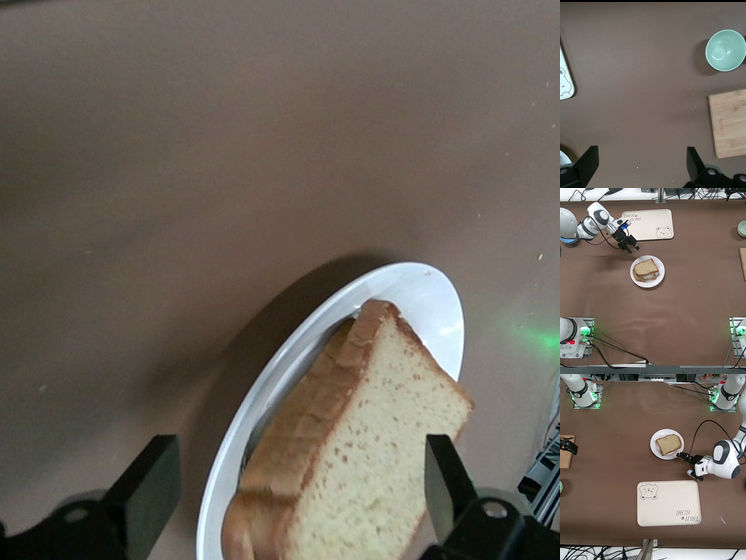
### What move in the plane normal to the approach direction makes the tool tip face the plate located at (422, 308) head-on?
Right 6.7cm, then up 2.5cm.

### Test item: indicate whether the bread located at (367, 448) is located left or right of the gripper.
Right.

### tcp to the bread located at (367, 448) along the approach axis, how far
7.3cm.

